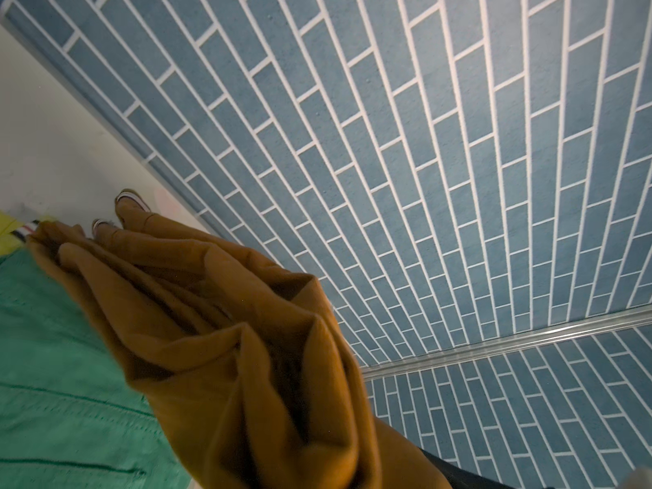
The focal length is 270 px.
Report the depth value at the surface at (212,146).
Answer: Around 17.5 inches.
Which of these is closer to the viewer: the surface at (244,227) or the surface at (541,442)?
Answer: The surface at (244,227).
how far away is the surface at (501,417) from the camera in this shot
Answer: Around 29.8 inches.
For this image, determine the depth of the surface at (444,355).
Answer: Around 35.7 inches.
